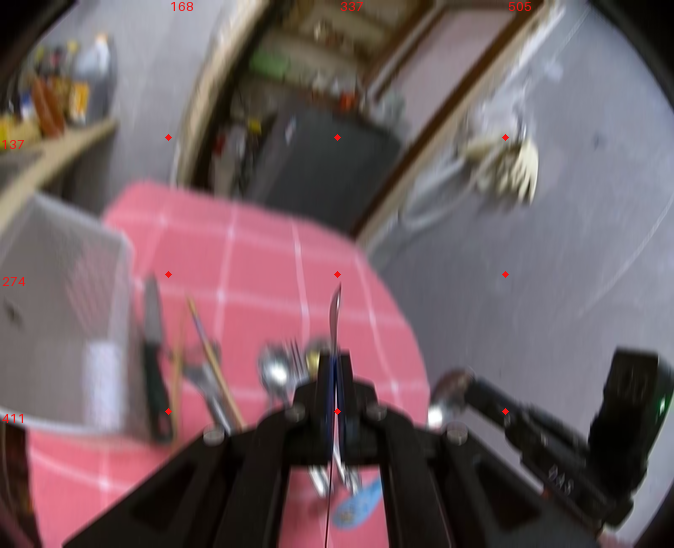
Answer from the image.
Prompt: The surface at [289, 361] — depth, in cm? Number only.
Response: 27.8

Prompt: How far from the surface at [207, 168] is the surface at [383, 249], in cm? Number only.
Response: 119.9

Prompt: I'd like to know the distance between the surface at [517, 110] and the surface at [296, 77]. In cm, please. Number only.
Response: 146.8

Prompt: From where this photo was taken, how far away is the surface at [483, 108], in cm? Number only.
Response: 54.7

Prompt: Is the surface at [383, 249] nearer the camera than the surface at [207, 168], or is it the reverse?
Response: surface at [383, 249]

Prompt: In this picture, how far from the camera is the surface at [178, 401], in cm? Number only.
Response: 19.5

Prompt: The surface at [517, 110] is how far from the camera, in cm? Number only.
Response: 50.4

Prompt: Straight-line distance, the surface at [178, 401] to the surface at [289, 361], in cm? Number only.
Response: 12.9

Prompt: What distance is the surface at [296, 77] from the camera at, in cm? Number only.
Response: 130.7

